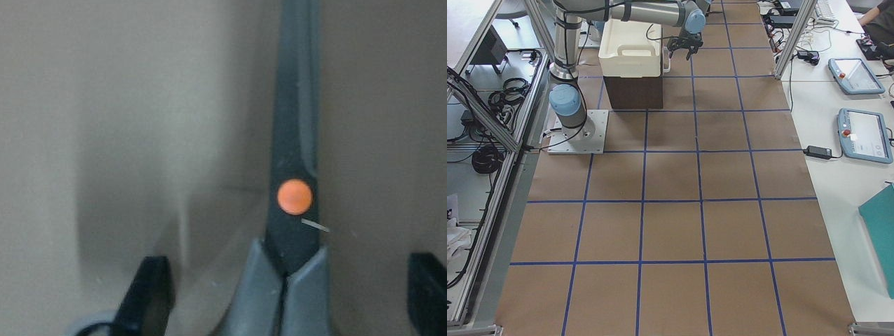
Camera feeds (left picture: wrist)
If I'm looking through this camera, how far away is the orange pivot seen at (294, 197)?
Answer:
Approx. 14 cm.
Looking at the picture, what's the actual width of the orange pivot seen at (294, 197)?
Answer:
Approx. 1 cm.
